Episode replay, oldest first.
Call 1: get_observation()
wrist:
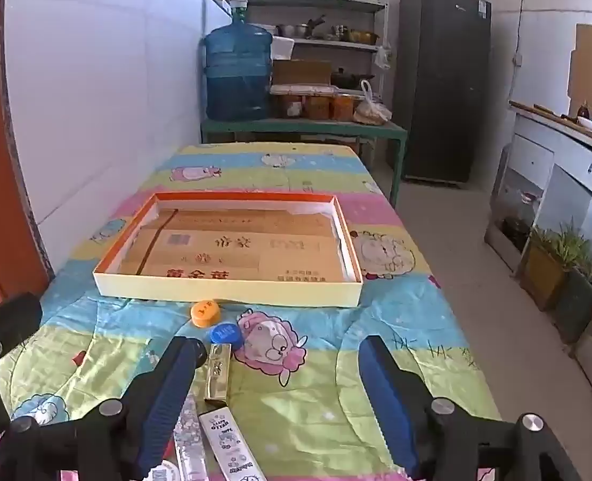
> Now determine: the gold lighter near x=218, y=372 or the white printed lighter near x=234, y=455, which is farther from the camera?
The gold lighter
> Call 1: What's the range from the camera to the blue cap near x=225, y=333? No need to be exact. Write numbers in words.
Twenty-nine centimetres
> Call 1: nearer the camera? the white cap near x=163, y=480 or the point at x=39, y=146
The white cap near x=163, y=480
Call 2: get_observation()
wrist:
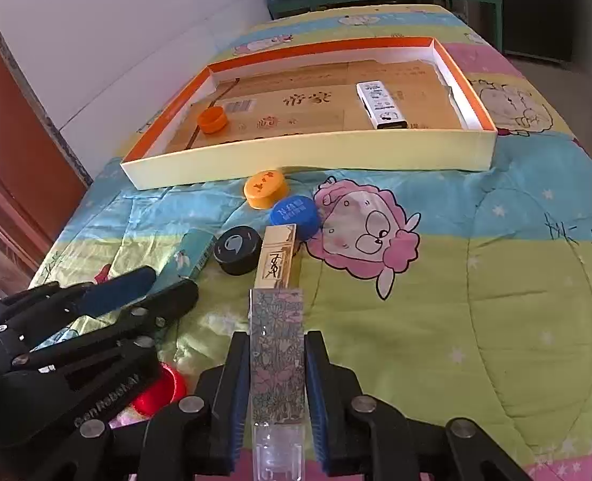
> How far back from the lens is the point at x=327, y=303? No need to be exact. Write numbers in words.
Sixteen centimetres
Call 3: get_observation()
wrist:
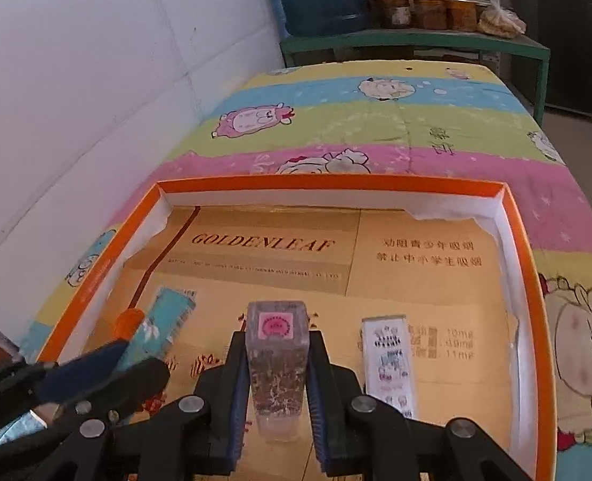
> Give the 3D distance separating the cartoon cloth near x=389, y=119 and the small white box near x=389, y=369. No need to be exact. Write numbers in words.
Thirty-one centimetres
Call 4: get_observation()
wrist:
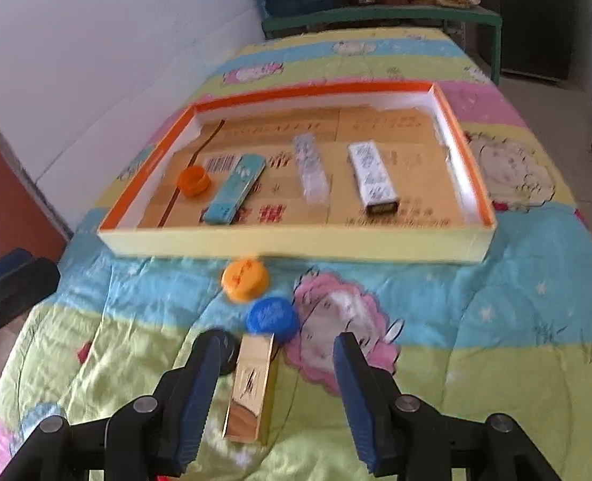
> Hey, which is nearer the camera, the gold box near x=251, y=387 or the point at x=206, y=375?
The point at x=206, y=375
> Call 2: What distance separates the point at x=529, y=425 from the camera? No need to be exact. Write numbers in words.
Ten centimetres
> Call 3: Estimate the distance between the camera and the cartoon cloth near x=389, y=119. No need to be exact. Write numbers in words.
Thirty-seven centimetres
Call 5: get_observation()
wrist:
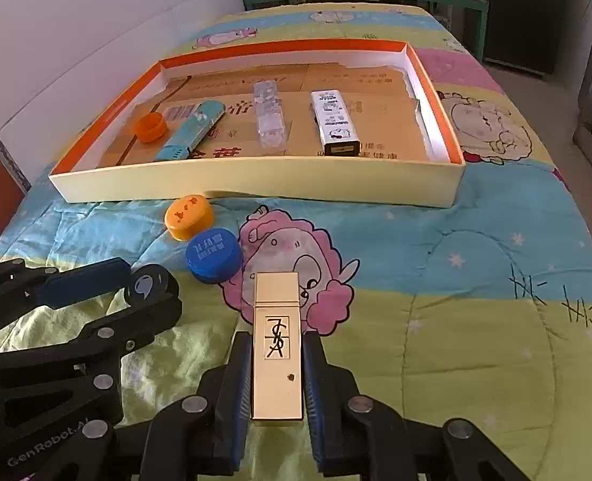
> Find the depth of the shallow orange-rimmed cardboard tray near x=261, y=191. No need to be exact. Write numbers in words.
Twenty centimetres
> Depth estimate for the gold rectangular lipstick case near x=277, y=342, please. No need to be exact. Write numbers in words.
Eleven centimetres
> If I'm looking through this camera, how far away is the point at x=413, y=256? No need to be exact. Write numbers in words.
Seventeen centimetres
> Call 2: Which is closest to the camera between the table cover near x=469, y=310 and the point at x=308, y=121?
The table cover near x=469, y=310
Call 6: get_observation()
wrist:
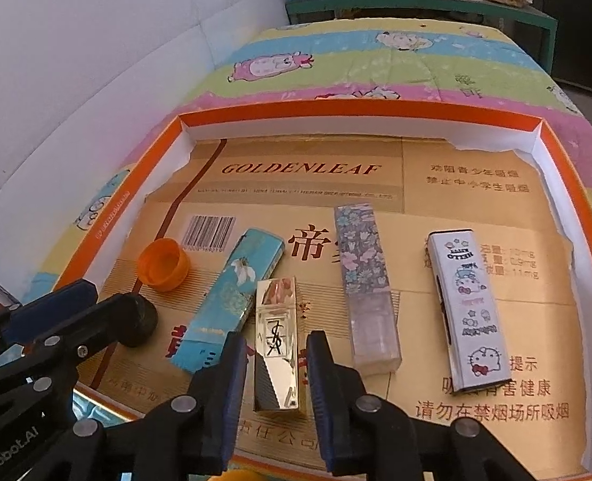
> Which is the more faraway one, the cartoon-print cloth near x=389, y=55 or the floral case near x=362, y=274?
The cartoon-print cloth
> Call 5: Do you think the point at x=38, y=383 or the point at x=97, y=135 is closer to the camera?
The point at x=38, y=383
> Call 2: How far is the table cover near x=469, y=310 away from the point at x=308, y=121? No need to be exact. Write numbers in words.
Twenty-one centimetres
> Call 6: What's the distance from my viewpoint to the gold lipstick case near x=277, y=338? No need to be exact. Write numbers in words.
Thirteen centimetres
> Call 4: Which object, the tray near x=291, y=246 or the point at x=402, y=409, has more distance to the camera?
The tray near x=291, y=246
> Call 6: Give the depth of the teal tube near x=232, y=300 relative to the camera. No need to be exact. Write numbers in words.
Fifteen centimetres
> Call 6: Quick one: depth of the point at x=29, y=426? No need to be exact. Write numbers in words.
Six centimetres
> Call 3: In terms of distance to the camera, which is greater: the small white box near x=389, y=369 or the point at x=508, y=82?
The point at x=508, y=82
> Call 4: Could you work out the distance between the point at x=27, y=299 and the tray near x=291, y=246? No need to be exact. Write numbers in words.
Sixteen centimetres
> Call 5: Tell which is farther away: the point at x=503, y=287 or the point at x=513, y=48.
The point at x=513, y=48
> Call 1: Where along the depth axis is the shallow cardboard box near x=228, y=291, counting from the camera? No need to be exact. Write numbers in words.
Thirty-three centimetres
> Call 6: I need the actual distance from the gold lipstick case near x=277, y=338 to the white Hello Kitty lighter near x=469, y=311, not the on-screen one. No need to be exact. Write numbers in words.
Eight centimetres
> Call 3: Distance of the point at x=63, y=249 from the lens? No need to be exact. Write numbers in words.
Twenty-eight centimetres
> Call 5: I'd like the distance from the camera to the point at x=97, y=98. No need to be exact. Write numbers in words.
Thirty-six centimetres
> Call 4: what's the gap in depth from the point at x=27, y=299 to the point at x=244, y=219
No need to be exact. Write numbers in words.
Sixteen centimetres
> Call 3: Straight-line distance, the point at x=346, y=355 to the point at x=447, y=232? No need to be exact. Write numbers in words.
Twelve centimetres
